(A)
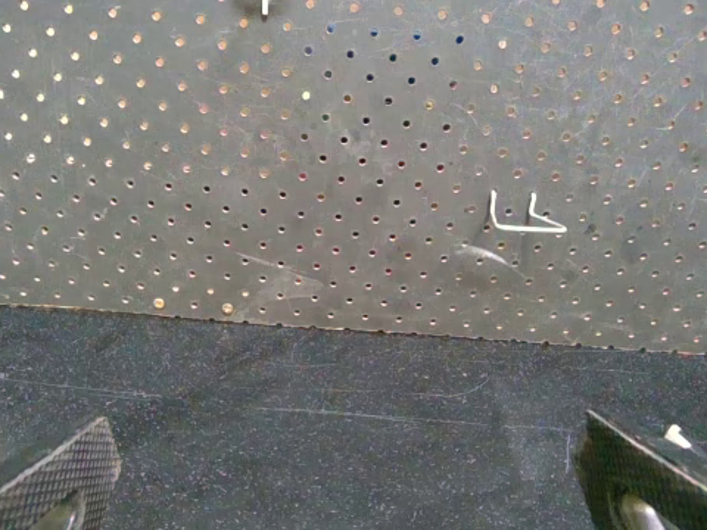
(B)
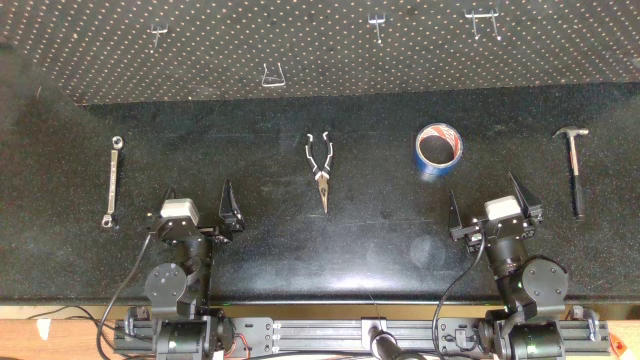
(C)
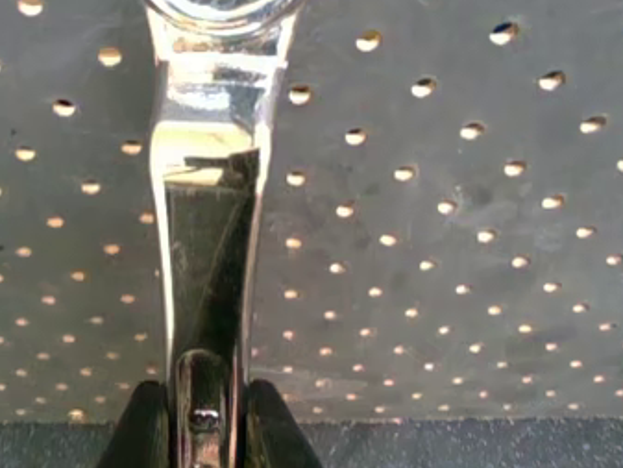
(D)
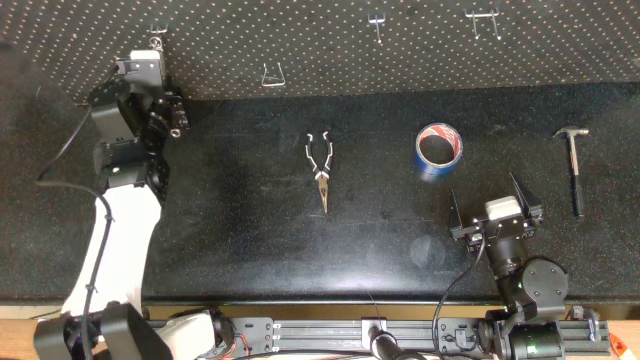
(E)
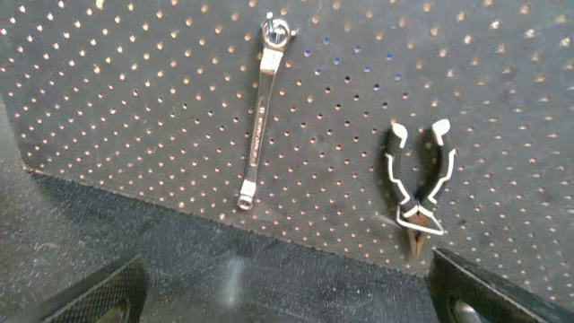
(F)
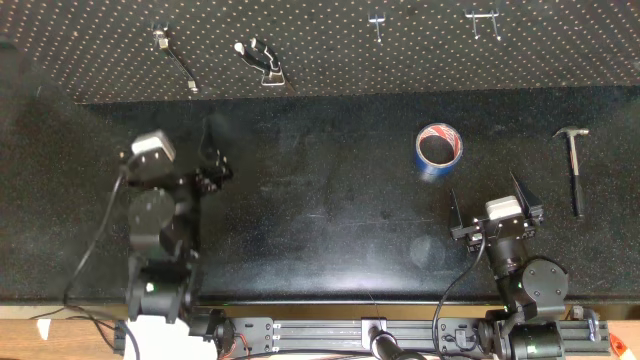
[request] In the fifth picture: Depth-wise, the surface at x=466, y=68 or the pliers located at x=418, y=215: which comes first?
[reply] The surface at x=466, y=68
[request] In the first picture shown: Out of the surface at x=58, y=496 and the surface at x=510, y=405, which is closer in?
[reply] The surface at x=58, y=496
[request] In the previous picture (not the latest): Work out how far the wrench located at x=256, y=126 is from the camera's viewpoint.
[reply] 274 millimetres
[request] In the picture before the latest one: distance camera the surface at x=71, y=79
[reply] 285 millimetres
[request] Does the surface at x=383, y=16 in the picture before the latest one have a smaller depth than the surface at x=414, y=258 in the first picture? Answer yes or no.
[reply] Yes
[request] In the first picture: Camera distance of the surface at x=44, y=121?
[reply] 296 millimetres
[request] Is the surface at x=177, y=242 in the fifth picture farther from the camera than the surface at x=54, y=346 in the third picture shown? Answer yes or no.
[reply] Yes
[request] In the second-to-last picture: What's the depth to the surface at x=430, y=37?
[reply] 220 millimetres
